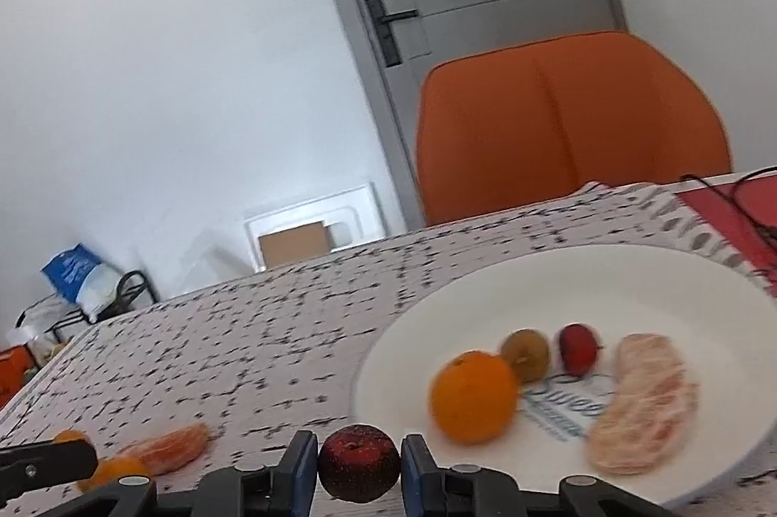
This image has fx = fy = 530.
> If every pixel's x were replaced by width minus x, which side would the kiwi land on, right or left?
left
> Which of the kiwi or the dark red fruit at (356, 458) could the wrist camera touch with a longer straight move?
the kiwi
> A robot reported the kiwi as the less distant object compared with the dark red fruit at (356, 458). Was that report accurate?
no
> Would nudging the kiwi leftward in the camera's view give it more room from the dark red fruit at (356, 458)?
no
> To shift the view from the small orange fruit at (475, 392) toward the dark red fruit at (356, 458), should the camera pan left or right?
left
